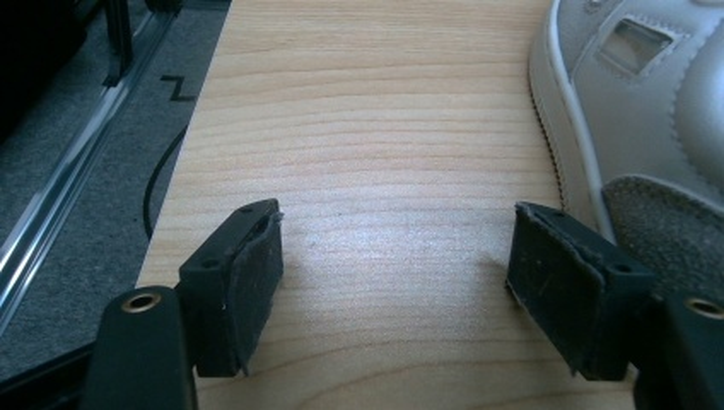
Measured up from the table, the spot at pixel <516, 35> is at 0.00m.
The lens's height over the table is 0.10m.
